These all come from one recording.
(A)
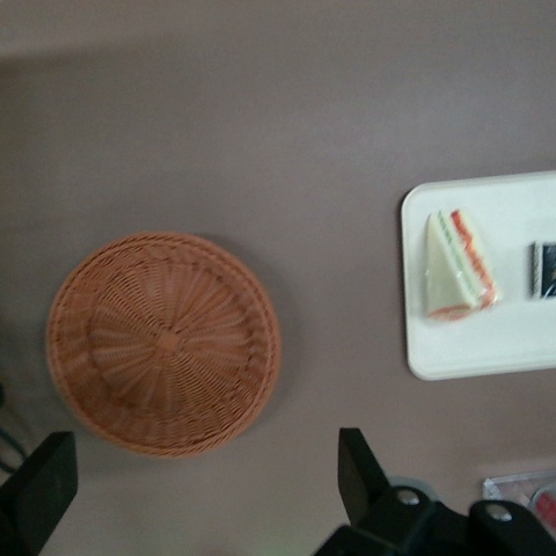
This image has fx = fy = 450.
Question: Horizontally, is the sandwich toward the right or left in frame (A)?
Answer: right

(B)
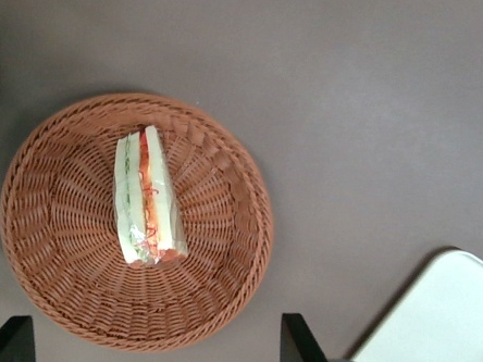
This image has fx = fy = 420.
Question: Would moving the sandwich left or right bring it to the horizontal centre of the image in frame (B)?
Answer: right

